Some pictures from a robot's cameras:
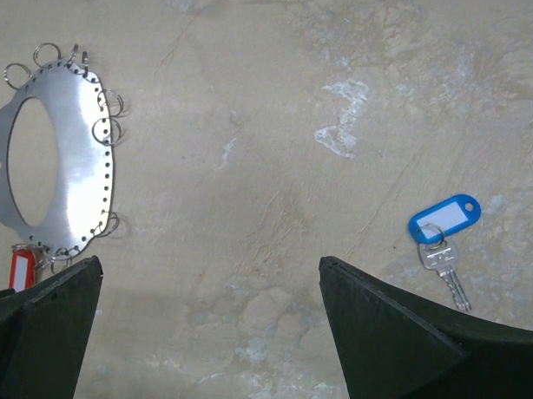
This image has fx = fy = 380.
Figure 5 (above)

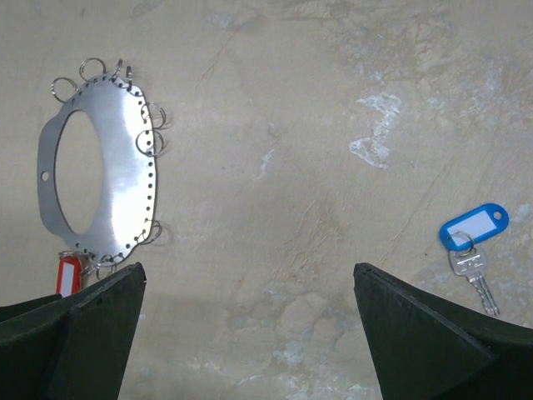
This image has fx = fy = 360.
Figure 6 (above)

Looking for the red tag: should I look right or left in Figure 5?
left
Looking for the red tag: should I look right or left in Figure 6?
left
